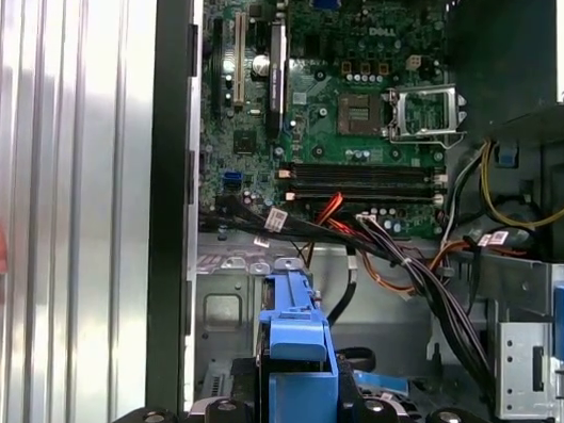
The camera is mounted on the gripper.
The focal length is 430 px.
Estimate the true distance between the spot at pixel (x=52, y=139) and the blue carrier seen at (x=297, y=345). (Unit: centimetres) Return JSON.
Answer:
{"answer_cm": 37.0}
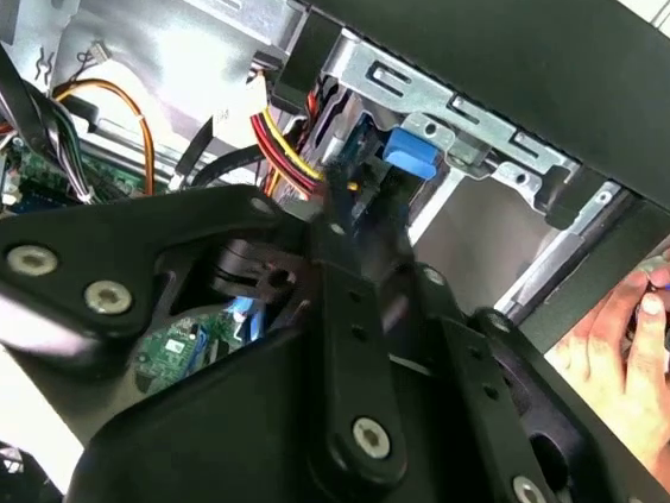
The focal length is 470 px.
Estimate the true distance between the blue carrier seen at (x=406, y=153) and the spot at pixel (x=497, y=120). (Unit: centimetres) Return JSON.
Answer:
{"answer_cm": 2.7}
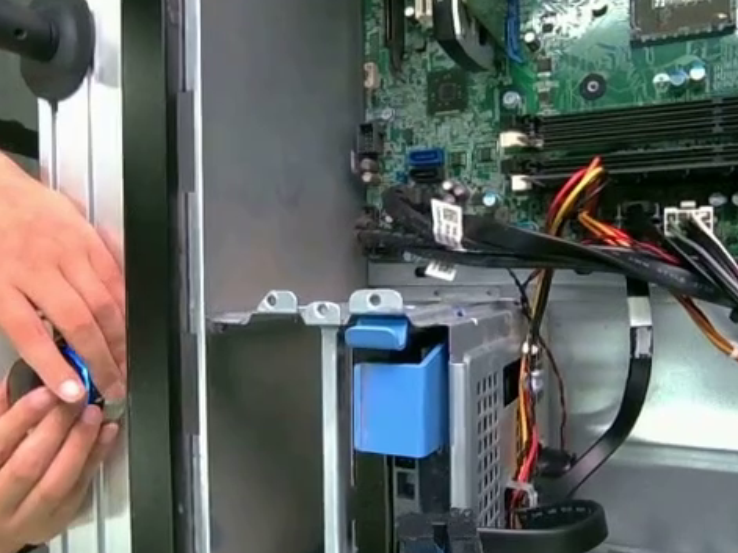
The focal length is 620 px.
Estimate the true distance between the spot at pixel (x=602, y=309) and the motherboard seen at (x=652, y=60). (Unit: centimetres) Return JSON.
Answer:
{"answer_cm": 11.7}
